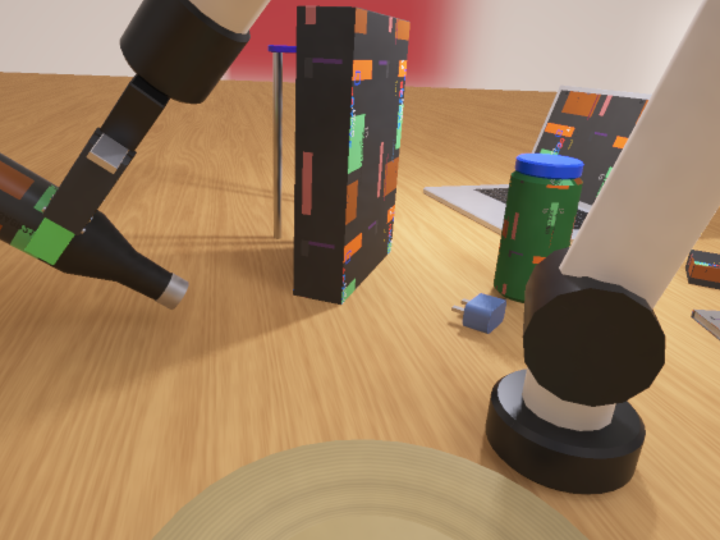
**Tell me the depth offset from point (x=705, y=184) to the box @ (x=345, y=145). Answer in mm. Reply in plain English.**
How much farther the box @ (x=345, y=145) is than point (x=705, y=184) from the camera: 234mm.

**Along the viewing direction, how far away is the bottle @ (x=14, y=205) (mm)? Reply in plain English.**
Relative to the camera, the bottle @ (x=14, y=205) sits at a depth of 408mm.

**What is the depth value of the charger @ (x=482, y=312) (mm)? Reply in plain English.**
The camera is separated from the charger @ (x=482, y=312) by 525mm.

